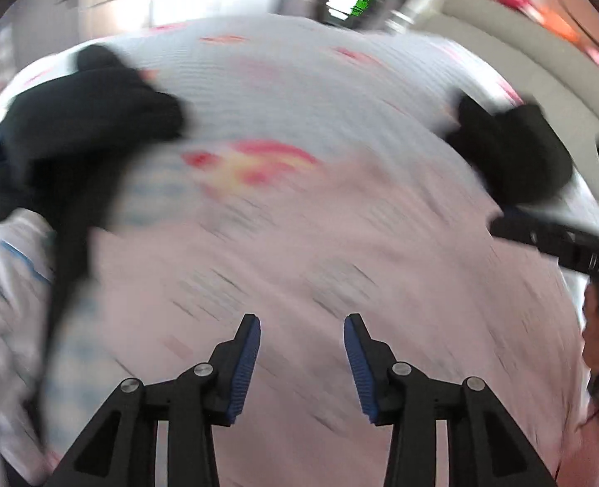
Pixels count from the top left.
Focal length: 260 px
depth order the spot at (159, 299) vs the spot at (228, 469) - farther ... the spot at (159, 299)
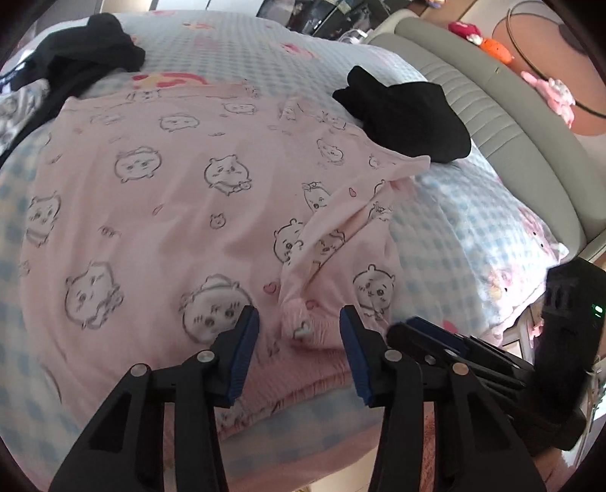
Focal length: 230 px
depth order the spot at (118, 185) vs the spot at (234, 170) - farther ... the spot at (234, 170)
